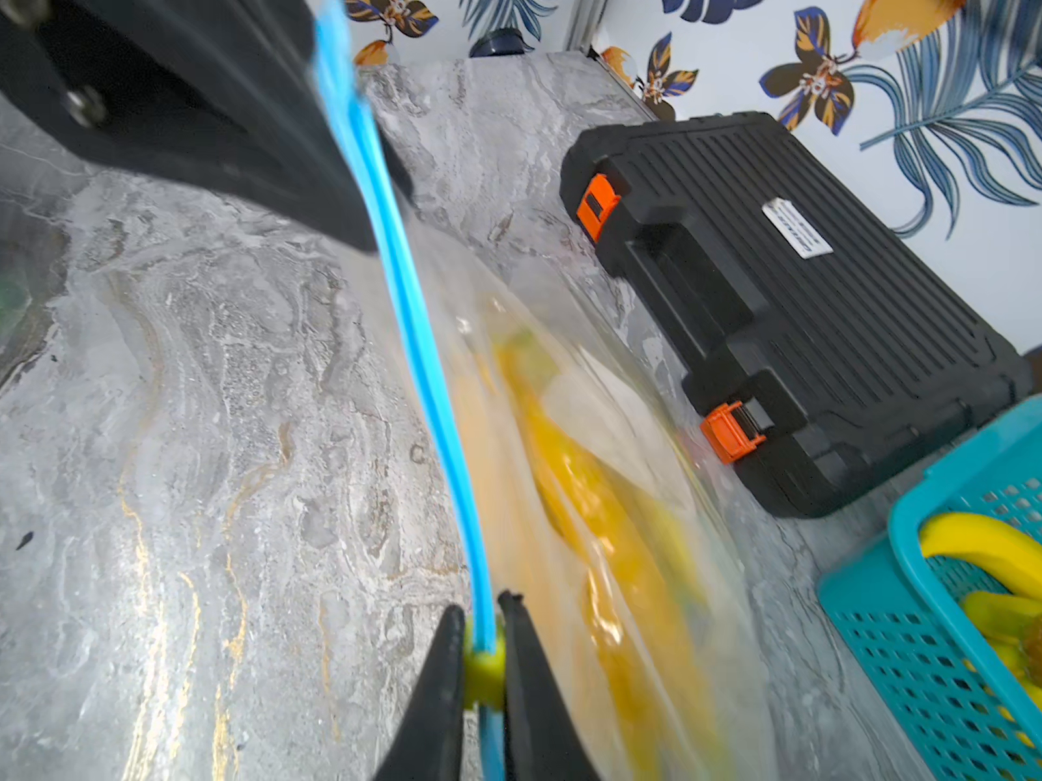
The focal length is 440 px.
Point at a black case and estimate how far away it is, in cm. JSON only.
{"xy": [840, 337], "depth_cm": 34.5}
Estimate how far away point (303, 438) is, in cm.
30.3
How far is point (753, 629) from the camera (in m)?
0.302
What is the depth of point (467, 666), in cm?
7.7
